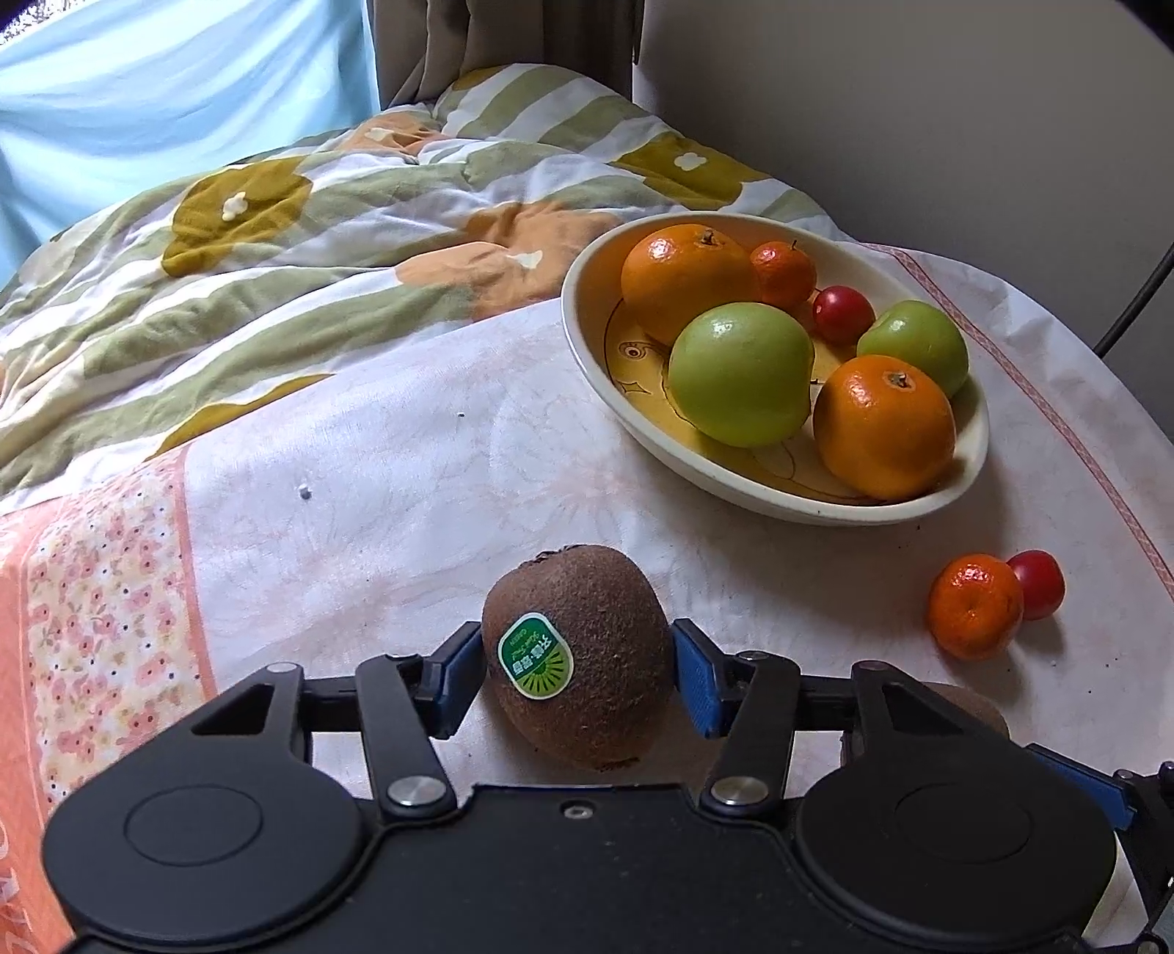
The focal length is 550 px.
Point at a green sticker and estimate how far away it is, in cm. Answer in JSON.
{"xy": [536, 657], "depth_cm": 12.4}
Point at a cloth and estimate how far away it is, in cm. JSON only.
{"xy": [202, 299], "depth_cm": 50.7}
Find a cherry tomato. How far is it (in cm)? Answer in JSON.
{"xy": [1037, 571], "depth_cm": 16.3}
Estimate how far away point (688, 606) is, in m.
0.18
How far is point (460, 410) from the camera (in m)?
0.22
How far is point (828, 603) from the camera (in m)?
0.18
